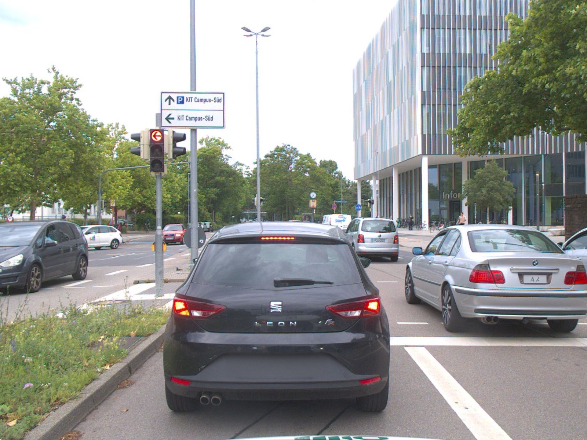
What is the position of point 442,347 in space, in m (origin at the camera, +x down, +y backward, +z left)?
(1.42, -6.92, -1.75)

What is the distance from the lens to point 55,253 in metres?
15.1

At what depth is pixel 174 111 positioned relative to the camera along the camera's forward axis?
1603cm

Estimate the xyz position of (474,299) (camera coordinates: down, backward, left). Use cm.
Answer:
(90, -699, -215)

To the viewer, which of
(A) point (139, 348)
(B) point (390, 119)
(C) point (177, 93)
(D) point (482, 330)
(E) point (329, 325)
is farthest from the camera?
(B) point (390, 119)

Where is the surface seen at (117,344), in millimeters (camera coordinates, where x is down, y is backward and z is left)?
(1155, -5836, 1713)

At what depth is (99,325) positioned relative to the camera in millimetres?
7171

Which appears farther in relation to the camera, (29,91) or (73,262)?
(29,91)

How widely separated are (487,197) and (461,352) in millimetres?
44940

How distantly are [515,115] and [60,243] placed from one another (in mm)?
15062

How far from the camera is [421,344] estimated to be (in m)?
7.20

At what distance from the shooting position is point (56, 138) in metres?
43.8

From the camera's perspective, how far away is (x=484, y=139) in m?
21.6

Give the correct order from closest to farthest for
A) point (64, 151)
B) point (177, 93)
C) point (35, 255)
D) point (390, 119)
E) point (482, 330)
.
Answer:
1. point (482, 330)
2. point (35, 255)
3. point (177, 93)
4. point (64, 151)
5. point (390, 119)

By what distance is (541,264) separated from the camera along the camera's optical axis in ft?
21.3

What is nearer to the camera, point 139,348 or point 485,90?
point 139,348

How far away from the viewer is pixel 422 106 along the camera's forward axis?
217 feet

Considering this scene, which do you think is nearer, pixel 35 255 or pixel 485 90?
pixel 35 255

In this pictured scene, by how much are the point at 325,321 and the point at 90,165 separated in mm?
47090

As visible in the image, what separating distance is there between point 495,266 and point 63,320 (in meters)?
5.78

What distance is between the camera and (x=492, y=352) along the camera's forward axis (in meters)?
6.77

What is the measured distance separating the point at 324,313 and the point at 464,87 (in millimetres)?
19647

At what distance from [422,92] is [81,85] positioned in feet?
120
